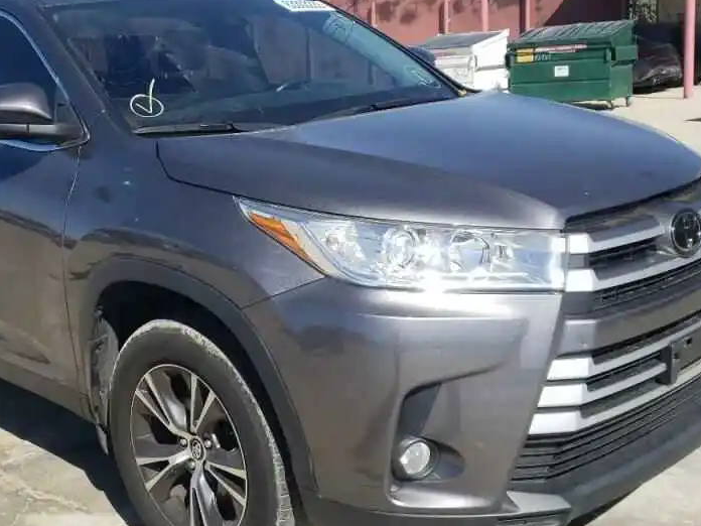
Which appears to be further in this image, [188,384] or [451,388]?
[188,384]

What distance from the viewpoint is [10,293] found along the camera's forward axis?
3759 millimetres

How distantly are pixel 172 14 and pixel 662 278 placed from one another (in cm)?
208

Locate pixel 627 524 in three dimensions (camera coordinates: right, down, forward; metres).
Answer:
(0.94, 0.89, 3.64)

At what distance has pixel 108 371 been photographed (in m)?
3.46

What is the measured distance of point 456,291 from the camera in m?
2.65

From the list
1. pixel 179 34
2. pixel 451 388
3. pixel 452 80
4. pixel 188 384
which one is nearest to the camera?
pixel 451 388

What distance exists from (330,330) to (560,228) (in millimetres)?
639

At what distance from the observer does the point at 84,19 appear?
3.81 meters

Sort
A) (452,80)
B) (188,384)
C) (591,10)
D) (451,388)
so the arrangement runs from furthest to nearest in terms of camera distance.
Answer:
(591,10) → (452,80) → (188,384) → (451,388)

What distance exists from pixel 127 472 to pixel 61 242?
783mm

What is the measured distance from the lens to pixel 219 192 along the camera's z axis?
2963 mm

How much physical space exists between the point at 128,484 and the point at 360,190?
53.4 inches

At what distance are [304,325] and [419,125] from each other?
0.96 metres

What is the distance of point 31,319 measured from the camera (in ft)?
12.1

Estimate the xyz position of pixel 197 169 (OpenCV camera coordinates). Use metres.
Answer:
(-0.44, -0.27, 3.06)

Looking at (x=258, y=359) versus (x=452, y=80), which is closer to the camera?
(x=258, y=359)

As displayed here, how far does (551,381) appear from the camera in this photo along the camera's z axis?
8.85 ft

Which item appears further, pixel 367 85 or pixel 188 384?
pixel 367 85

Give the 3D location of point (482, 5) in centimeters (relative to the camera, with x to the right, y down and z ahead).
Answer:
(366, -714, 2951)

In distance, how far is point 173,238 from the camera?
3016 millimetres

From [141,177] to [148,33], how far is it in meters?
0.85

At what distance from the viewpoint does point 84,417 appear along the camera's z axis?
367cm
